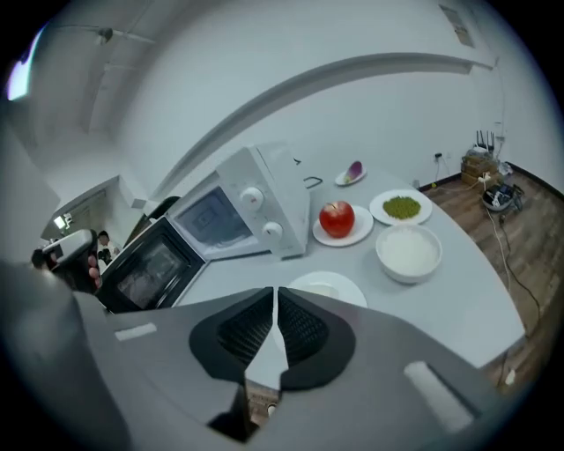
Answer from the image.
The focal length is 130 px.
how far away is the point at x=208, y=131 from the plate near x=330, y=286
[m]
1.500 m
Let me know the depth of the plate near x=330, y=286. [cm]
21.3 cm
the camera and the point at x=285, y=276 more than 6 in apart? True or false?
True
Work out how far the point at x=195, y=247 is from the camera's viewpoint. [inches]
17.8 in
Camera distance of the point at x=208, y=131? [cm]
102.6 cm
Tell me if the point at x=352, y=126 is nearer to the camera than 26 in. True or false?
False
